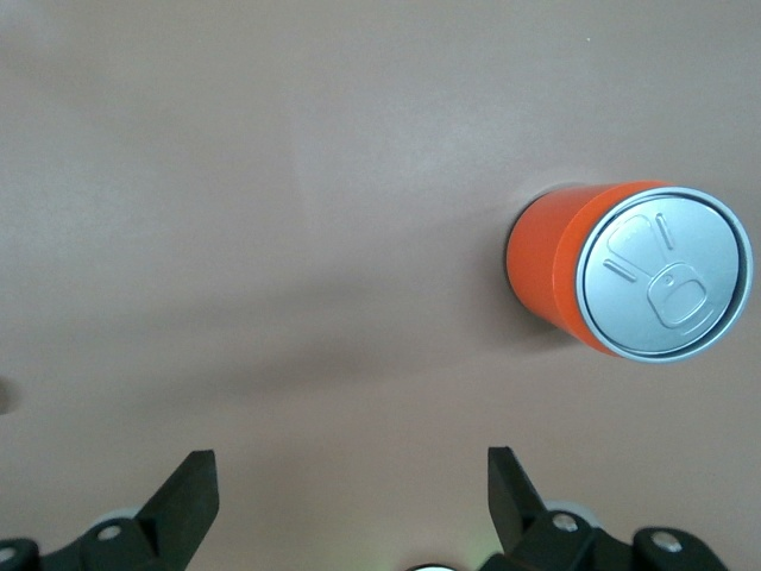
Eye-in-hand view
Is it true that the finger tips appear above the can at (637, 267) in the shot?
No.
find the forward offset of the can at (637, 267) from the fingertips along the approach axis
26.0 centimeters.
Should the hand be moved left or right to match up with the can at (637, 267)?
Right.
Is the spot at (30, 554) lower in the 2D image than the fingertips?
Yes.
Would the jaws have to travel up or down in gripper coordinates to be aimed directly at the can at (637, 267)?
Up.
